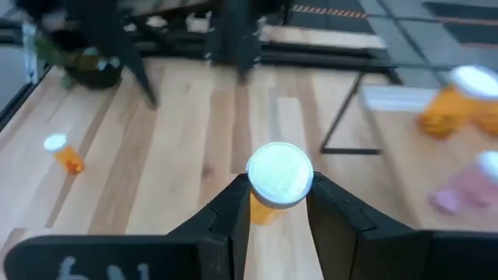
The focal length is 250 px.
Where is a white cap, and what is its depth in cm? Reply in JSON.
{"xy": [281, 175], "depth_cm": 9.9}
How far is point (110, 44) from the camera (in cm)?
16.6
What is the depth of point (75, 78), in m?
0.436
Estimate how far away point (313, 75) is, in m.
0.568
